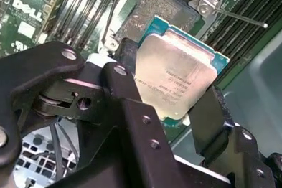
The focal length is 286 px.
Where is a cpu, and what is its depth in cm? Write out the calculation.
Position in the image: (173, 74)
Edge pixels: (136, 53), (203, 93)
Size in the image = √((203 − 136)² + (93 − 53)²) = 78 px
Physical size ≈ 4.2 cm
Distance from the camera = focal length × physical size ÷ size in the image = 286 × 4.2 ÷ 78 = 15.4 cm
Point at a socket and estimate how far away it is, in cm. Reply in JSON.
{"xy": [162, 6], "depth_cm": 23.3}
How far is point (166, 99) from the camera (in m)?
0.154
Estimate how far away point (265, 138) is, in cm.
20.2
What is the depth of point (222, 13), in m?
0.239
